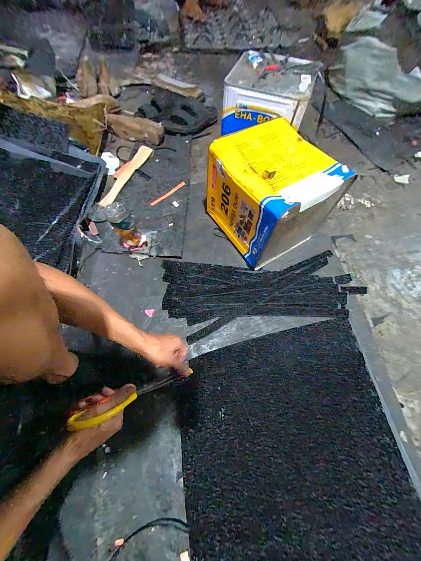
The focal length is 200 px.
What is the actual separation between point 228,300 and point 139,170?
22.07 inches

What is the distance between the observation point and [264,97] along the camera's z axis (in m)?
0.554

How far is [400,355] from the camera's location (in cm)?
54.5

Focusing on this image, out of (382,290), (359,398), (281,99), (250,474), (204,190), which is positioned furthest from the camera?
(204,190)

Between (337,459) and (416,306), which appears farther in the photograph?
(416,306)

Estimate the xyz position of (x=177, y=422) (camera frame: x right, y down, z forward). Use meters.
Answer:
(-0.074, 0.321, 0.463)

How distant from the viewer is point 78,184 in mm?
649

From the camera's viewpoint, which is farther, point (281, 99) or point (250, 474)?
point (281, 99)

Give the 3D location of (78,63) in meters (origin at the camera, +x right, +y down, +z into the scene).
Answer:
(-0.591, -0.969, 0.914)

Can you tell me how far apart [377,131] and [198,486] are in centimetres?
144.1

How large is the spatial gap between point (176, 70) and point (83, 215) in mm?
1001

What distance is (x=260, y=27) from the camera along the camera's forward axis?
59.62 inches

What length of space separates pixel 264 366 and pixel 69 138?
0.927m

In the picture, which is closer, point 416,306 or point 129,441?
point 129,441

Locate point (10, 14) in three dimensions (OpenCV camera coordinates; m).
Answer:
(-0.895, -1.191, 0.918)

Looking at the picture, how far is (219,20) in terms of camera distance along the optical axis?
1389 millimetres

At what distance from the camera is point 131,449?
17.59 inches

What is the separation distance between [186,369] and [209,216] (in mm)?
469

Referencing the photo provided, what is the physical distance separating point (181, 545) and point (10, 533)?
0.303m

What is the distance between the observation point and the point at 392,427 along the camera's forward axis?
0.453 meters

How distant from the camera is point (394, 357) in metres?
0.543

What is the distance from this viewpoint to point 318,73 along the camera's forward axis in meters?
0.624

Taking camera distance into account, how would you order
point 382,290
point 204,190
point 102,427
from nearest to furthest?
point 102,427 < point 382,290 < point 204,190
